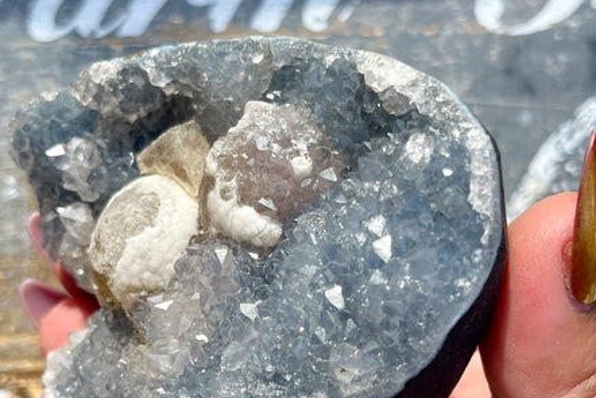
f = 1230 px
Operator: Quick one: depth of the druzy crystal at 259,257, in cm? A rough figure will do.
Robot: Close to 22 cm.
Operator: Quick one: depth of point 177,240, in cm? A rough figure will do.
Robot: Close to 23 cm.
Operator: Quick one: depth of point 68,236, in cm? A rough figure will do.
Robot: Close to 25 cm.
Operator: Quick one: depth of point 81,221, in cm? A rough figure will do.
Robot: Close to 25 cm.
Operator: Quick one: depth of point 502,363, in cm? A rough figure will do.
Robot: Close to 21 cm.
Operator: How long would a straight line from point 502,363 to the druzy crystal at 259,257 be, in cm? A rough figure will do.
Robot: Roughly 5 cm.
